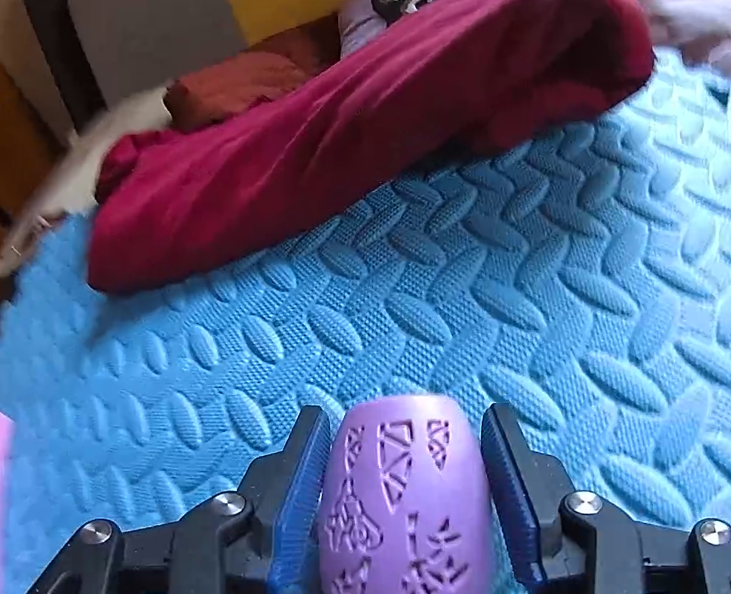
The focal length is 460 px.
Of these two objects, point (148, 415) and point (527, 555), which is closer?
point (527, 555)

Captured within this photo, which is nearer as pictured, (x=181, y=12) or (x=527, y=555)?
(x=527, y=555)

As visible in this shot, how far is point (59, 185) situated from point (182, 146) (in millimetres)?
400

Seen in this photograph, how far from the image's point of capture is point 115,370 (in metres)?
0.205

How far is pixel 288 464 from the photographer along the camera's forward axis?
97 millimetres

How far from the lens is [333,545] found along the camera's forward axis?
96mm

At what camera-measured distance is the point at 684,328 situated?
119 mm

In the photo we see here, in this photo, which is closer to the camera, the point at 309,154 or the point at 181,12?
the point at 309,154

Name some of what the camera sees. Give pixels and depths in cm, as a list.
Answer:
- blue mat (636, 371): 11.8 cm
- purple egg (399, 541): 8.9 cm

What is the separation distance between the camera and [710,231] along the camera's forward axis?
0.441ft

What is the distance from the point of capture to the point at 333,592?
0.295 ft

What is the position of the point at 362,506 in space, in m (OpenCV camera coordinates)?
(-0.001, 0.048, 0.096)

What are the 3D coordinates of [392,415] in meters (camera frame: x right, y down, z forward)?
(0.006, 0.029, 0.108)

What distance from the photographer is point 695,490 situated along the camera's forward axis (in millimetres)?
91

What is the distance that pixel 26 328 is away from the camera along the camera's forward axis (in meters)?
0.284

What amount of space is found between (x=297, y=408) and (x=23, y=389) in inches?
8.79

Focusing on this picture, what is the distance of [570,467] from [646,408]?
0.094 ft

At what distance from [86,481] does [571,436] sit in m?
0.201
